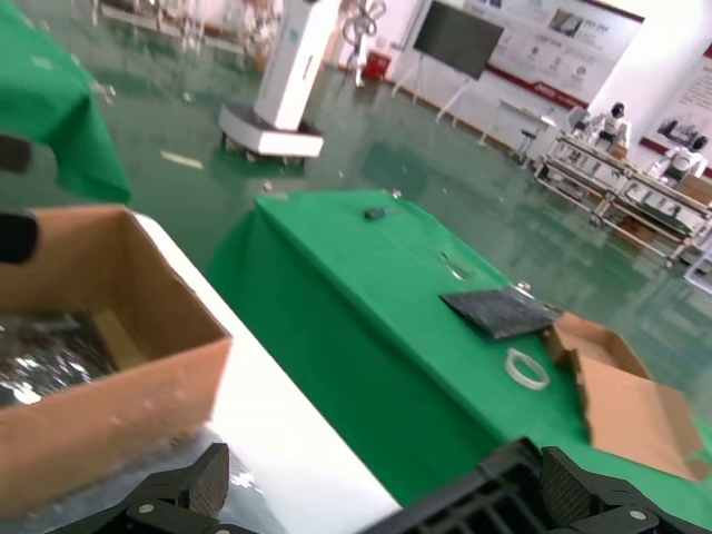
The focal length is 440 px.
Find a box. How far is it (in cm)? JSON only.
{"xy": [97, 266], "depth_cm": 52.7}
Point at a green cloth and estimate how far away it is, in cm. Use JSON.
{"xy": [335, 288], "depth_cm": 92.3}
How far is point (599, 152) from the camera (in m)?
5.99
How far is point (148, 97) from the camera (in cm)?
349.9
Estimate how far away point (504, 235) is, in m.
4.17
